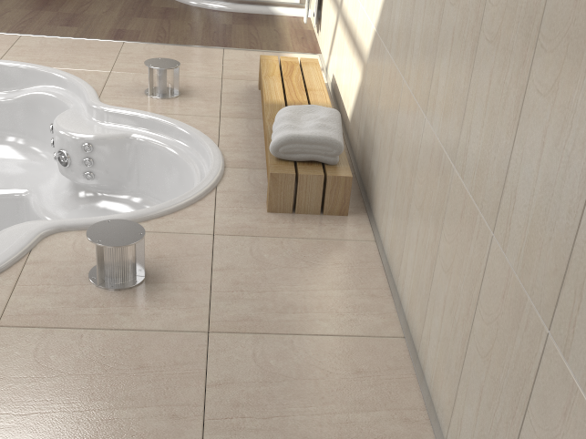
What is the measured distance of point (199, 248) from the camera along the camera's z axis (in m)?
2.34

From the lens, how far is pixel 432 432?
5.61 ft

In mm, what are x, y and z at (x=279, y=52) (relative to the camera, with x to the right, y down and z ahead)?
(-69, -859, 4206)

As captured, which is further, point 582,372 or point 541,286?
point 541,286

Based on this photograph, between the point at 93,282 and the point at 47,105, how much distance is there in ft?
5.57

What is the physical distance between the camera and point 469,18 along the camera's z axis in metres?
1.66

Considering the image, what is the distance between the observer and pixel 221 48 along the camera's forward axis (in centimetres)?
418

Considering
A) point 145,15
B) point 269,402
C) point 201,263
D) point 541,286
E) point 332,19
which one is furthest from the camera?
point 145,15

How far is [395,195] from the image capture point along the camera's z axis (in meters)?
2.29

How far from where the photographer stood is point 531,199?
50.3 inches

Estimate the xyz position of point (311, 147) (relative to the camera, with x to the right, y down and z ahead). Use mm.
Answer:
(58, -228, 2561)

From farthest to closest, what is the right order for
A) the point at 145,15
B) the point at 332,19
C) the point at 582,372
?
the point at 145,15 > the point at 332,19 > the point at 582,372

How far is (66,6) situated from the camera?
15.3 feet

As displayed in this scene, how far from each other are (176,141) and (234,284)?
112 centimetres

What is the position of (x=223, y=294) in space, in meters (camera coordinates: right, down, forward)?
(-0.18, 0.20, 2.13)

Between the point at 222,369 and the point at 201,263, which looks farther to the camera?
the point at 201,263

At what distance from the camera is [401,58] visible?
2299 millimetres

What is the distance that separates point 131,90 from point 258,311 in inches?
68.2

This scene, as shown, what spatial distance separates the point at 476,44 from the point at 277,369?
2.76ft

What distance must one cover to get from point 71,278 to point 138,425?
61 cm

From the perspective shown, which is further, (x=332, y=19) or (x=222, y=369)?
(x=332, y=19)

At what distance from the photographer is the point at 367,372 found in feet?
6.15

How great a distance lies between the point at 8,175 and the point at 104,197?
21.4 inches
